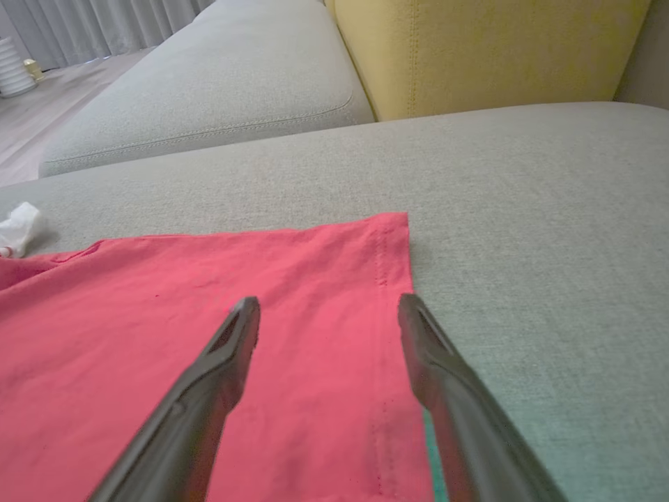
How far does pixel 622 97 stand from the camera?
482mm

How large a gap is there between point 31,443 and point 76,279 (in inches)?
3.81

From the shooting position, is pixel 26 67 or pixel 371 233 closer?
pixel 371 233

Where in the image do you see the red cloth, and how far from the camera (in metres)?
(156, 348), 0.160 metres

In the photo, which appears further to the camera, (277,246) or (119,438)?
(277,246)

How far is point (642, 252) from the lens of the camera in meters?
0.183

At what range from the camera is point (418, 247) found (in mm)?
199

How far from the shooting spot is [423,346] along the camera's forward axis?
86 millimetres

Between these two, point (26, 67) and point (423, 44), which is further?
point (26, 67)

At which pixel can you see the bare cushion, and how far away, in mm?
[518, 279], 176 mm

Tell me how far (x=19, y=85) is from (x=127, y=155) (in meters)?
3.301

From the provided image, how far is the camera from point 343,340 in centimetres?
15.3

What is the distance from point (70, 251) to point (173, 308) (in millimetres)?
116

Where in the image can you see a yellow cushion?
[483, 49]

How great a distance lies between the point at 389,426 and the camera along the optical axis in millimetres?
118

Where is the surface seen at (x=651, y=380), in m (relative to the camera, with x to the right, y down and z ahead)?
(0.128, 0.052, 0.134)

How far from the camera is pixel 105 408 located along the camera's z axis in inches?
5.55

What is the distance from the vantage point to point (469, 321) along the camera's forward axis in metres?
0.160

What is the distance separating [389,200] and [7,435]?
0.238 m

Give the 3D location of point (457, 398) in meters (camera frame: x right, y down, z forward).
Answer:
(0.026, 0.031, 0.071)
